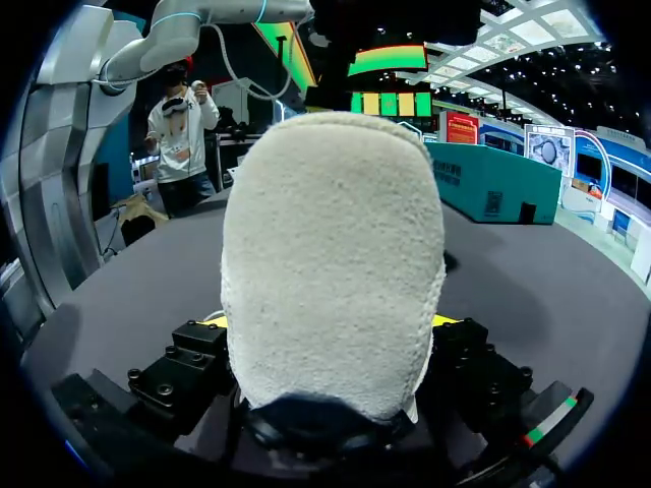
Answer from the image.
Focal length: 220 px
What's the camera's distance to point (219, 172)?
182 cm

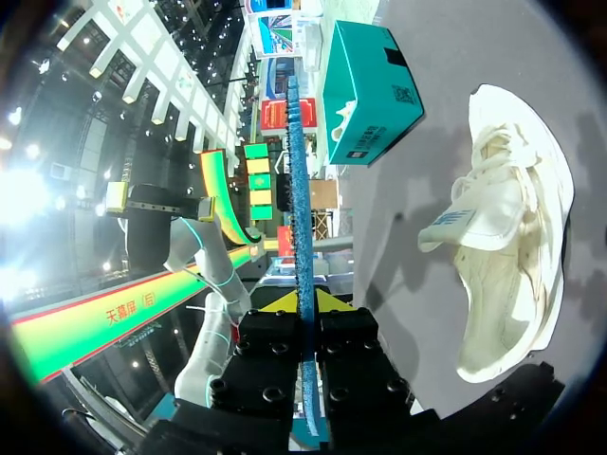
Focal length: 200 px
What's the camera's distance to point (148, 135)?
406 cm

